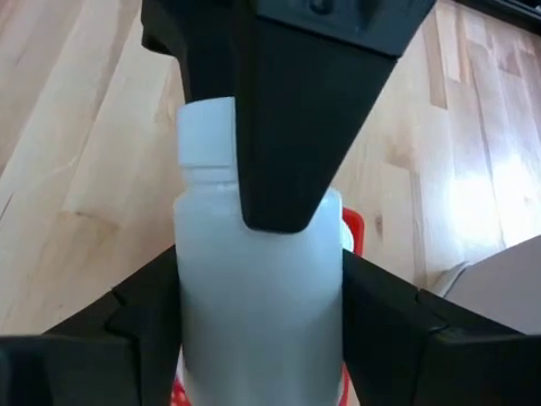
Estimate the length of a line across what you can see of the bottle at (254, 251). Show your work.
Real size ≈ 3.8 cm
Endpoints: (177, 252), (341, 250)
Size in pixels = √((341 − 177)² + (252 − 250)²) = 164 px
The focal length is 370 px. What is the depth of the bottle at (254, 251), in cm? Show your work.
Depth = focal length × real size ÷ size in pixels = 370 × 3.8 ÷ 164 = 8.6 cm
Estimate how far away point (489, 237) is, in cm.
35.7
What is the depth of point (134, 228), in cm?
27.0
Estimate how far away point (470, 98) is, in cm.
43.3
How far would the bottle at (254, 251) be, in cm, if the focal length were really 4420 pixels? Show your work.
Depth = focal length × real size ÷ size in pixels = 4420 × 3.8 ÷ 164 = 102.4 cm
